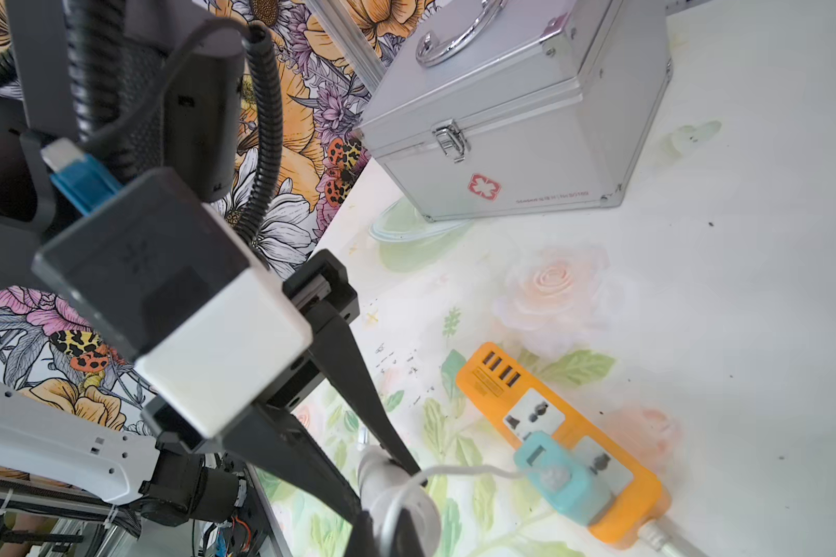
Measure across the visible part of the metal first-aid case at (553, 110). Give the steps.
Real span ~ 29.8 cm
Edges: (365, 110), (655, 110)
Apparent span = 655 - 365 = 290 px
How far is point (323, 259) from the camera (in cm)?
17.1
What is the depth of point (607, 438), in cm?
22.7
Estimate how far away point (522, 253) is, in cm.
37.8
